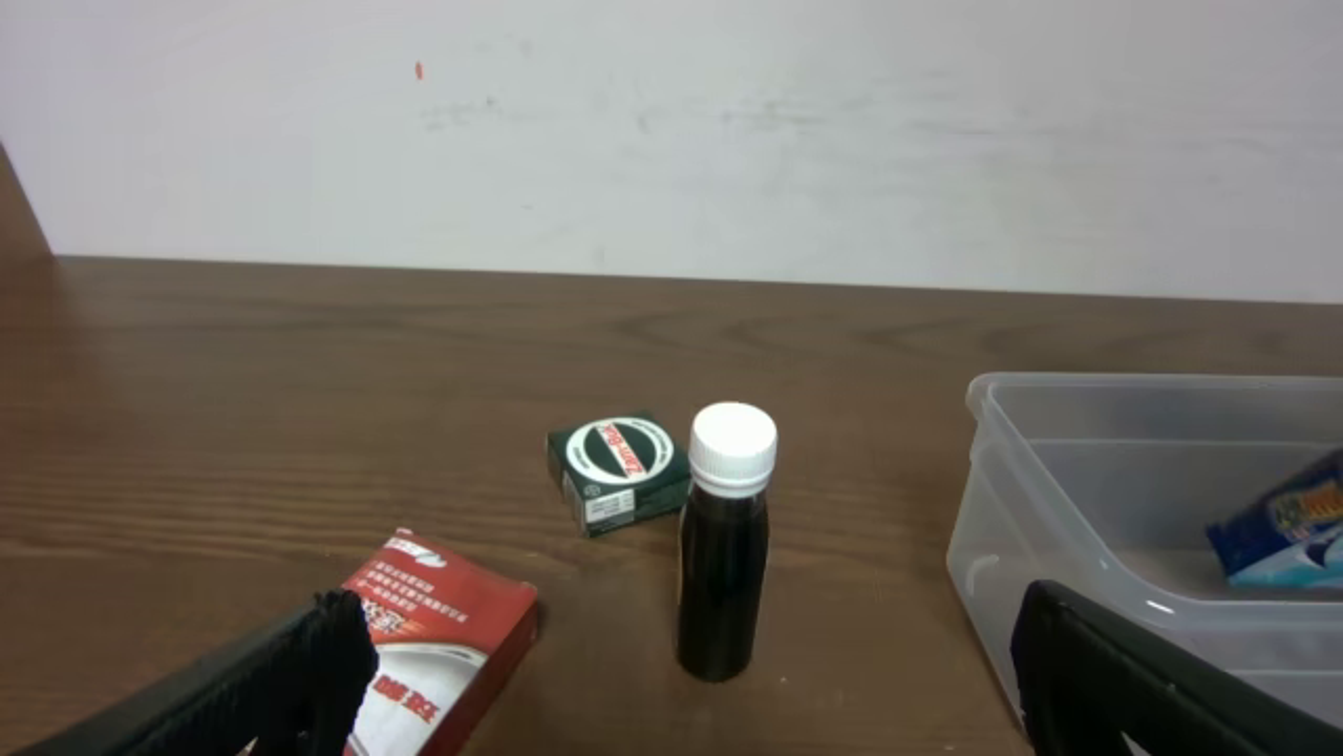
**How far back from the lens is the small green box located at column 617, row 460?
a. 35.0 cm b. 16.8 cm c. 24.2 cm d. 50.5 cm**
a

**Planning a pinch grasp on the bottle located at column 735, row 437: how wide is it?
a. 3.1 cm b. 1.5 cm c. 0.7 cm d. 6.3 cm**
a

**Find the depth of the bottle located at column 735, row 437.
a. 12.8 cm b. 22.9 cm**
b

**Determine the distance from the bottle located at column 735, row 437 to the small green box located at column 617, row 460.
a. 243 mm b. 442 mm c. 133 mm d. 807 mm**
c

